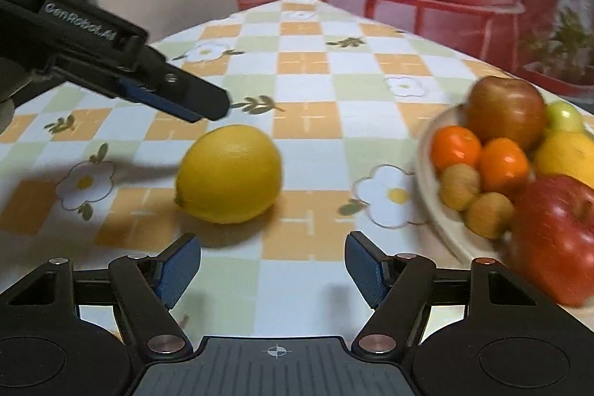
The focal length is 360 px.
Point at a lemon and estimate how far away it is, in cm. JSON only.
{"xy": [231, 173], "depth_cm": 18.6}
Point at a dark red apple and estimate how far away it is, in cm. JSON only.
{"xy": [562, 247], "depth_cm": 11.8}
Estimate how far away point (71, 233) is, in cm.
21.8
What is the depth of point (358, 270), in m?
0.112
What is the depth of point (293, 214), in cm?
22.1
